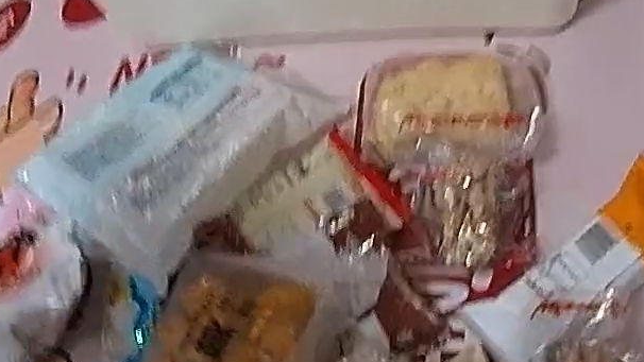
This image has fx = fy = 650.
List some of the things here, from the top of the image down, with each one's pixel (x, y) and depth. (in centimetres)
1. clear plastic snack package: [481, 105]; 32.1 cm
2. clear plastic snack package: [170, 152]; 31.3 cm
3. clear plastic snack package: [474, 219]; 29.7 cm

